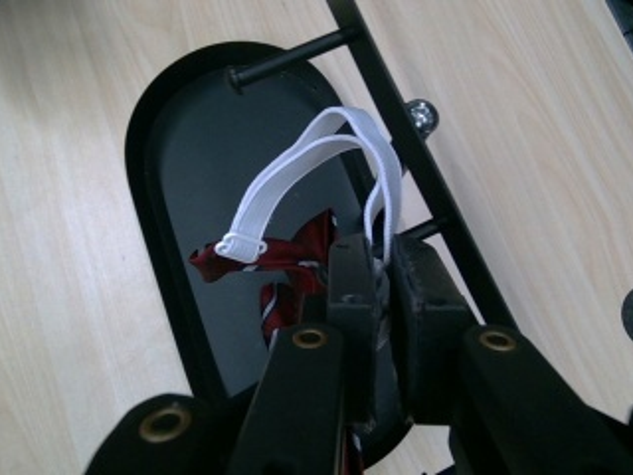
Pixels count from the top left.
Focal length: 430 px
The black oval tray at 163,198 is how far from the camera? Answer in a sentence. The range from the camera to the black oval tray at 163,198 is 31.6 cm.
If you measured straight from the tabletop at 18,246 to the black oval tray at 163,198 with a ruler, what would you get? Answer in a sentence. A straight line from the tabletop at 18,246 to the black oval tray at 163,198 would be 10.6 cm long.
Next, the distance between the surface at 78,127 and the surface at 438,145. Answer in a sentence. The distance from the surface at 78,127 to the surface at 438,145 is 27.2 cm.
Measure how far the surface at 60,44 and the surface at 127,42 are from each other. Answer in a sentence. Taking depth into account, the surface at 60,44 and the surface at 127,42 are 5.1 cm apart.
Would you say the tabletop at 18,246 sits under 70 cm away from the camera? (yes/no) Yes.
